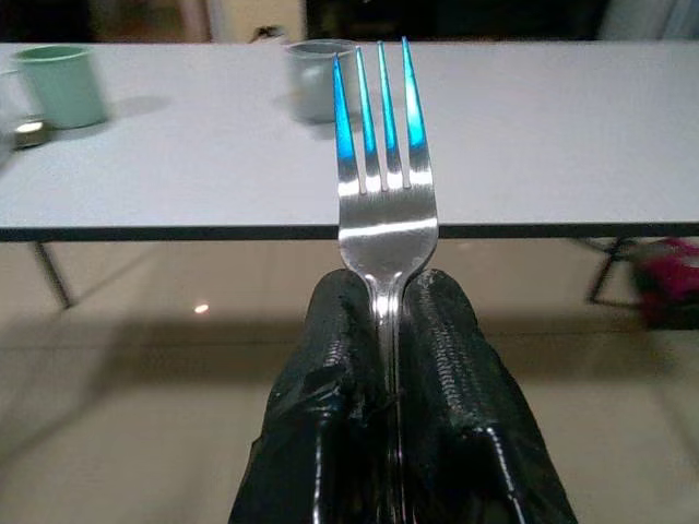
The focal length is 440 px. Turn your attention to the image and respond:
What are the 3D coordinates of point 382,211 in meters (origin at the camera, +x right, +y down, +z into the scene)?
(0.008, -0.011, 0.114)

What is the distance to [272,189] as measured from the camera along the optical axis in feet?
1.352

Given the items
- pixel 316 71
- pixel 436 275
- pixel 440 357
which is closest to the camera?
pixel 440 357

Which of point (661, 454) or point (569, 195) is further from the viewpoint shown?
point (661, 454)

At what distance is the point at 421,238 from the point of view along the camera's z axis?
10.7cm

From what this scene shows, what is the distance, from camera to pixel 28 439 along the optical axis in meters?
0.952

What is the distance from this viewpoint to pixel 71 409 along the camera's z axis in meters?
1.010

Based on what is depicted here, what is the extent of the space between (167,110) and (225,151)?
172 millimetres

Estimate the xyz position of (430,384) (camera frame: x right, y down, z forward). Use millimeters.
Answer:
(11, 18, 63)

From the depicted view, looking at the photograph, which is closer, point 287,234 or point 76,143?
point 287,234

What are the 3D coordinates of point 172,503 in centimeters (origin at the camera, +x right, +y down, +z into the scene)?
(-33.7, 47.1, 84.1)

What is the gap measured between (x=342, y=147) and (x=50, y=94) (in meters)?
0.510

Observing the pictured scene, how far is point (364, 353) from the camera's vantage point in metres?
0.068

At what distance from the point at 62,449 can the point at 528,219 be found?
40.69 inches

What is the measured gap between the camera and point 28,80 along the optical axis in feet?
1.566

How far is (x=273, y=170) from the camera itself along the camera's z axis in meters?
0.445

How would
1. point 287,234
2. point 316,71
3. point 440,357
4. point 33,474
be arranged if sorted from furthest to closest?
point 33,474
point 316,71
point 287,234
point 440,357

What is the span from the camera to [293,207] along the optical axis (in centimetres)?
38.3

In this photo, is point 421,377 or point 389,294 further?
point 389,294

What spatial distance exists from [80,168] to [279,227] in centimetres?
24.4

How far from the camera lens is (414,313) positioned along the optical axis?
7.8cm

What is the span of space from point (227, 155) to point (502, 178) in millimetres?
283

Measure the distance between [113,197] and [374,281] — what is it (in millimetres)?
378
